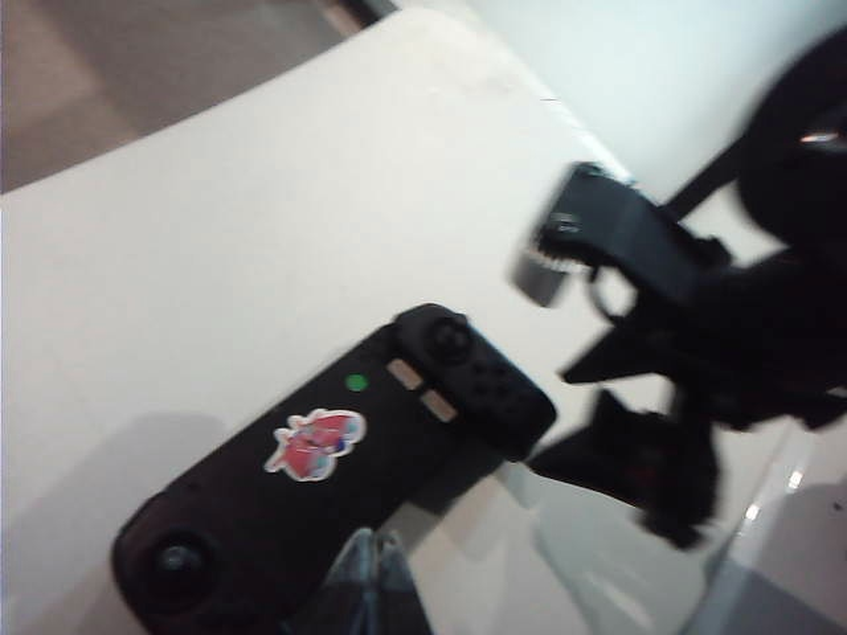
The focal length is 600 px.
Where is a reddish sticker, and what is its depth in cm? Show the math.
Location: (312, 442)
Edge pixels: (314, 410), (314, 480)
Size in the image = 480 - 410 = 70 px
True size ~ 3.4 cm
Depth = focal length * true size / size in the image = 600 * 3.4 / 70 = 29.1 cm
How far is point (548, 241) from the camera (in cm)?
22.3
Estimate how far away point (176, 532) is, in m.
0.24
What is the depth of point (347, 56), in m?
0.47
